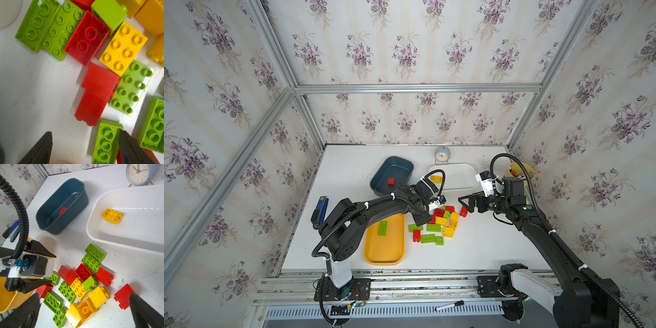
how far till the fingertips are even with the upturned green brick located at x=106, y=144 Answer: roughly 3.0 centimetres
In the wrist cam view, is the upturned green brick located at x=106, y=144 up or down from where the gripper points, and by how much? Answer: 5.7 centimetres down
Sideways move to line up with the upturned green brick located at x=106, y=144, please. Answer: 3.0 centimetres to the right
